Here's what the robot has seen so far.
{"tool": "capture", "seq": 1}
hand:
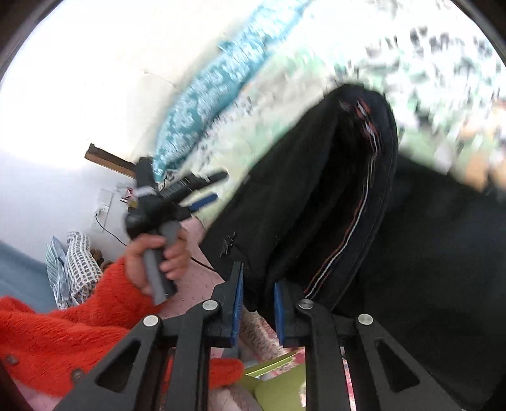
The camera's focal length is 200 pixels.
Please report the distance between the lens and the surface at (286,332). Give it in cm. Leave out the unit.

6.7

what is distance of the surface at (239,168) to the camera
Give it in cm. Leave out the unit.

42.8

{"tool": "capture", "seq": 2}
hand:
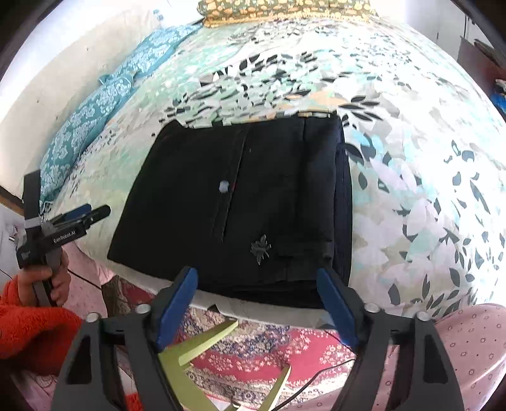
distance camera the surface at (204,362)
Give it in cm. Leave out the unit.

56.6

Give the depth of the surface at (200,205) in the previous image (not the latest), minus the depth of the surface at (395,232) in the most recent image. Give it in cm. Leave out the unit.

18.0

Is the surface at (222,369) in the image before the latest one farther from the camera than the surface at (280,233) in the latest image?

Yes

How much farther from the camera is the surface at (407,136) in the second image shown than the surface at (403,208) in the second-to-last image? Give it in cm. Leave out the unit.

7.2

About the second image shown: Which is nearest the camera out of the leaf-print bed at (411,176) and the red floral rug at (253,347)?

leaf-print bed

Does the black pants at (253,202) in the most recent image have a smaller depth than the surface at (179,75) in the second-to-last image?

Yes

